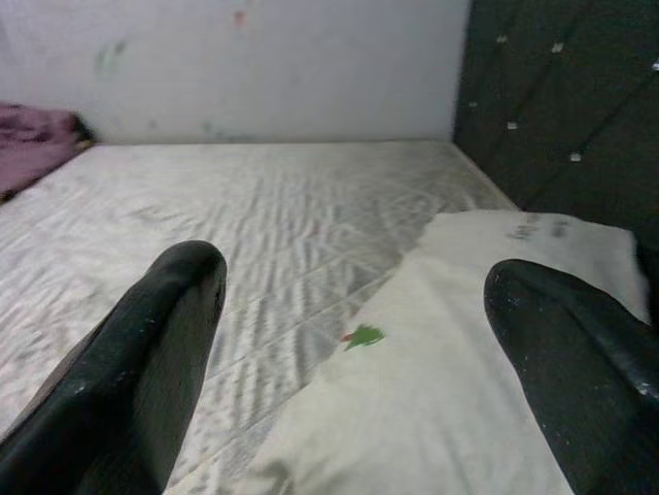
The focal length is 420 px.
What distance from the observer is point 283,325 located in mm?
649

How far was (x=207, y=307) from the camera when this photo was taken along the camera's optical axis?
0.301 ft

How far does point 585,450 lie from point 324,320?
1.962 feet

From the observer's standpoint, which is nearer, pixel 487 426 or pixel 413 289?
pixel 487 426

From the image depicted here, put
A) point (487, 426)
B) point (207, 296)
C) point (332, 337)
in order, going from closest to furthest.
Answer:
point (207, 296) < point (487, 426) < point (332, 337)

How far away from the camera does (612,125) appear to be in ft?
2.22

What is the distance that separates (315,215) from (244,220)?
6.32 inches

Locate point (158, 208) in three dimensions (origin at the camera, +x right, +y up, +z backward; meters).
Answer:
(-0.415, 0.092, -0.998)

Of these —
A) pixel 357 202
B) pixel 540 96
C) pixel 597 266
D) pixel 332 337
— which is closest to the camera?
pixel 597 266

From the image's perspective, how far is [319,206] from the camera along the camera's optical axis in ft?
3.29

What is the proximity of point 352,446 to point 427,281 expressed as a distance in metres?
0.21

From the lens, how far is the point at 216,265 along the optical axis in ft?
0.32

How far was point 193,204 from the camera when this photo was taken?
101.4cm

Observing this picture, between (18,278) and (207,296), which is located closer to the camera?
(207,296)

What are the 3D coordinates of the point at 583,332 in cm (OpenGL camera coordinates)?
(4.1, -1.4, -6.8)

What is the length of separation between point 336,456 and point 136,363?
1.092ft

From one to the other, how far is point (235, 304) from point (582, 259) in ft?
1.66

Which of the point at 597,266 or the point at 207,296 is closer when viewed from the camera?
the point at 207,296

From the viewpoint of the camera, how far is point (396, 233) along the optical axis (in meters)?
0.90

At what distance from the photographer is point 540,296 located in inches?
3.17

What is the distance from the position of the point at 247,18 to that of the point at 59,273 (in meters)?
0.92

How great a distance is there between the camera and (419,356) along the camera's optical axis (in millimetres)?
395

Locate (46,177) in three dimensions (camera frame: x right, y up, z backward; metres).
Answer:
(-0.800, 0.195, -1.175)
